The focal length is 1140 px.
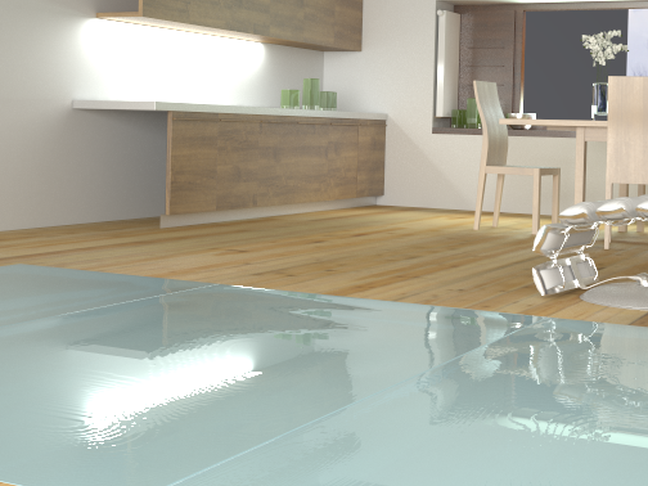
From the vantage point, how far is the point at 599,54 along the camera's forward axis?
7284 millimetres

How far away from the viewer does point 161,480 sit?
7.26ft

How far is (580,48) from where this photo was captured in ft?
31.0

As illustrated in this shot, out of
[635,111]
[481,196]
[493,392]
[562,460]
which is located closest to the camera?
[562,460]

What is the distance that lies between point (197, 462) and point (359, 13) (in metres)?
7.95

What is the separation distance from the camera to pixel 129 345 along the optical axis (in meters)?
3.50

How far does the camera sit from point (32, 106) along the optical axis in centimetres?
703

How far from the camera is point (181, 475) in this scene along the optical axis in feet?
7.36

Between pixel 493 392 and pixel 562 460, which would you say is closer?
pixel 562 460

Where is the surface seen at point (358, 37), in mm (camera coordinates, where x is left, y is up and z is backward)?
(-297, 1797, -9889)

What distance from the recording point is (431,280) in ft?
16.7

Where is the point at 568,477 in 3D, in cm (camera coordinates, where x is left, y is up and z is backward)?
(-48, -46, -226)

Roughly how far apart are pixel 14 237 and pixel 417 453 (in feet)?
15.2

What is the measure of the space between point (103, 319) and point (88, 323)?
0.28 feet

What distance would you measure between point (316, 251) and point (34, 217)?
1994 mm

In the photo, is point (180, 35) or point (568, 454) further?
point (180, 35)

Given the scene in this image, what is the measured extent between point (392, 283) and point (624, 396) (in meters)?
2.11

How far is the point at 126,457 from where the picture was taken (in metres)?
2.36

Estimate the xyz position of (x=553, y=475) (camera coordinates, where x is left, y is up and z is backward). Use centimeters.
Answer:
(-45, -46, -227)

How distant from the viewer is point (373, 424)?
263cm

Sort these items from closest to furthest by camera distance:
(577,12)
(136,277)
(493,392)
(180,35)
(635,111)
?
(493,392)
(136,277)
(635,111)
(180,35)
(577,12)

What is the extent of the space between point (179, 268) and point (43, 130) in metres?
2.23

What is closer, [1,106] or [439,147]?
[1,106]
